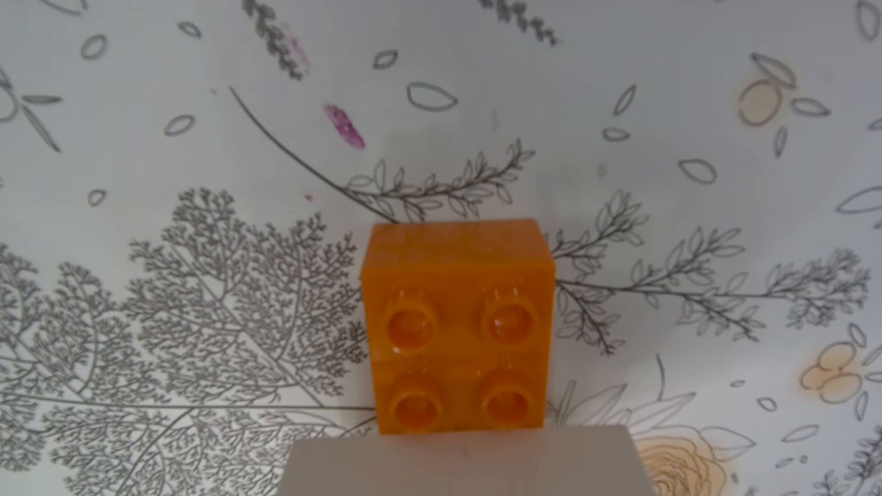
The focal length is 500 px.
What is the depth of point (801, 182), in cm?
9.3
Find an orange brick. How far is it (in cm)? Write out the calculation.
Position in the image: (459, 281)
Endpoints: (368, 329), (552, 323)
Span in the image = √((552 - 368)² + (329 - 323)²) = 184 px
Physical span ≈ 2.9 cm
Depth = focal length · physical span / span in the image = 500 · 2.9 / 184 = 7.9 cm
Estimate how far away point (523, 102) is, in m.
0.084
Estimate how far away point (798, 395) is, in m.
0.117
